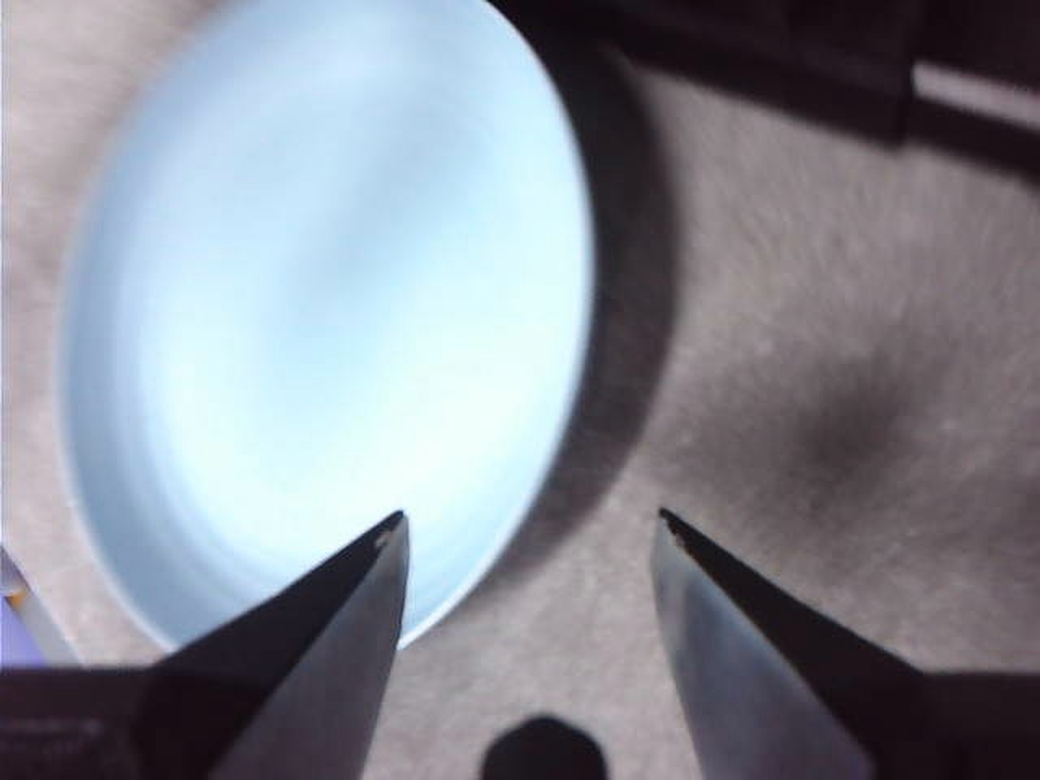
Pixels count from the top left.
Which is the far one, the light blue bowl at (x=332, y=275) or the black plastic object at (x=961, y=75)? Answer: It would be the light blue bowl.
